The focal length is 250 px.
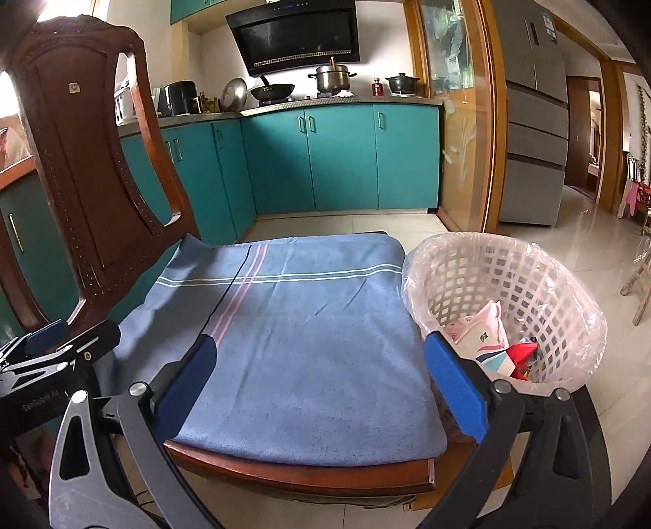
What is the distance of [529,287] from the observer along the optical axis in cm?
30.5

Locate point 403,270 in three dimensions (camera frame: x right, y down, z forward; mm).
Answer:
(99, 8, 298)

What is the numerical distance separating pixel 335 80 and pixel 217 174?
3.342ft

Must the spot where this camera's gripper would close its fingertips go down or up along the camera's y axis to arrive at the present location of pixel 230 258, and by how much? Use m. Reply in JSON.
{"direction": "up", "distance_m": 0.047}

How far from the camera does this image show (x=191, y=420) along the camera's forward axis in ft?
0.599

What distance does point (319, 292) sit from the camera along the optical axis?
342 millimetres

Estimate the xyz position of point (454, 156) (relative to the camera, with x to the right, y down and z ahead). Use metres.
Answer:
(0.764, -0.624, 1.207)

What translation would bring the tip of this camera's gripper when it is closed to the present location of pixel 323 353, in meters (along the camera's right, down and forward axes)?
(0.000, 0.057, 0.124)

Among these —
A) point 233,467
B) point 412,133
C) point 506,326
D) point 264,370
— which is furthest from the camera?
point 412,133

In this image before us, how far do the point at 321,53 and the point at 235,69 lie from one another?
0.724m

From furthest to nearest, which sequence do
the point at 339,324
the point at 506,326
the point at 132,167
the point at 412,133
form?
the point at 412,133, the point at 132,167, the point at 506,326, the point at 339,324

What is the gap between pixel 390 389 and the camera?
0.670 ft

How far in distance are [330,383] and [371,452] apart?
0.266ft

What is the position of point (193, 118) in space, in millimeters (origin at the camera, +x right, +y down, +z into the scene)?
(-586, -665, 890)

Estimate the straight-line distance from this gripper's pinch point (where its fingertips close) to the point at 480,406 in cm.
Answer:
8.7

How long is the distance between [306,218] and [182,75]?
1576mm

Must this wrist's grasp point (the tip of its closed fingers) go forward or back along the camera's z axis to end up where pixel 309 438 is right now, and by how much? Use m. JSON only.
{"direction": "forward", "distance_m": 0.042}

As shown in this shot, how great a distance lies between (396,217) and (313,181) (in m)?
0.598

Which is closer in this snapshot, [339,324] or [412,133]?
[339,324]

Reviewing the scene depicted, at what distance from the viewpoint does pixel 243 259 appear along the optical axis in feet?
1.465

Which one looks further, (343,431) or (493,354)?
(493,354)

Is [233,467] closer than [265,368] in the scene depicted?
Yes

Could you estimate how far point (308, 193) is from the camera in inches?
63.72

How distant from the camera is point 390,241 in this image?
43.0 cm

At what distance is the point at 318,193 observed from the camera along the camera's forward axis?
63.66 inches

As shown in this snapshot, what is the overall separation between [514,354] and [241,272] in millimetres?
445

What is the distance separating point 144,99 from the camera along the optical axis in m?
0.320
